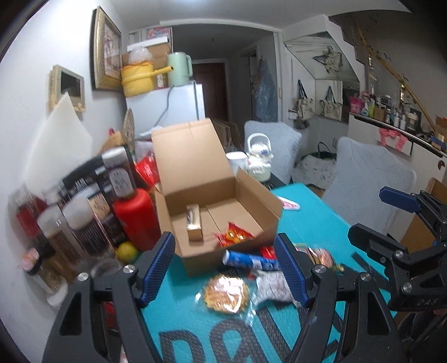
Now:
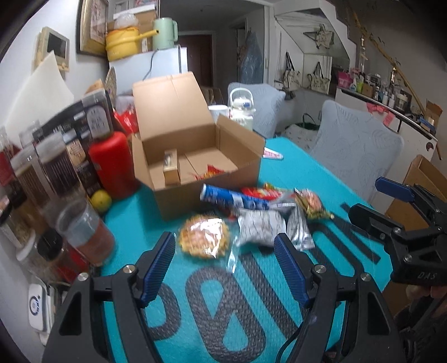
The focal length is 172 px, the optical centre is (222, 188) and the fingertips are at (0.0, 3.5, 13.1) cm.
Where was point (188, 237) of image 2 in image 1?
[212, 295]
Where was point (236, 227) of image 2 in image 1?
[254, 285]
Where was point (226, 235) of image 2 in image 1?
[246, 294]
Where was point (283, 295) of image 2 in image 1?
[291, 342]
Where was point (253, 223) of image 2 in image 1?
[269, 285]
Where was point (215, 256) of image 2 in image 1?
[236, 312]
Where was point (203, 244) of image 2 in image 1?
[226, 302]
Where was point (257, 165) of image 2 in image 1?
[275, 226]
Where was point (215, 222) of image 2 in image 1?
[236, 284]
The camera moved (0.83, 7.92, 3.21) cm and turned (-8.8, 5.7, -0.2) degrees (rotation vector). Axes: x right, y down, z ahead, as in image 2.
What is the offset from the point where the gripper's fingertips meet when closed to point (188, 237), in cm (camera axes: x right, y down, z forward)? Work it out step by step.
Match in image 1: (212, 295)
Lens distortion: too large to triangulate
Depth by eye ≈ 28.1 cm
Right of the camera ≈ -5.9 cm
Down from the camera ≈ 8.2 cm
From the fingertips = (right, down, depth) - fingertips = (-5.9, 8.2, 28.1) - (0.0, 3.5, 13.1) = (-5.9, 4.7, 15.0) cm
Between the fingers? no
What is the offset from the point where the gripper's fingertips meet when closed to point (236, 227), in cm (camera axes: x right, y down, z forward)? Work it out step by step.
Match in image 1: (254, 285)
Lens distortion: too large to triangulate
Depth by eye ≈ 31.5 cm
Right of the camera ≈ 2.6 cm
Down from the camera ≈ 7.3 cm
From the fingertips = (right, down, depth) - fingertips = (2.6, 7.3, 31.5) - (0.0, 3.5, 13.1) = (2.6, 3.8, 18.4) cm
Between the fingers? no
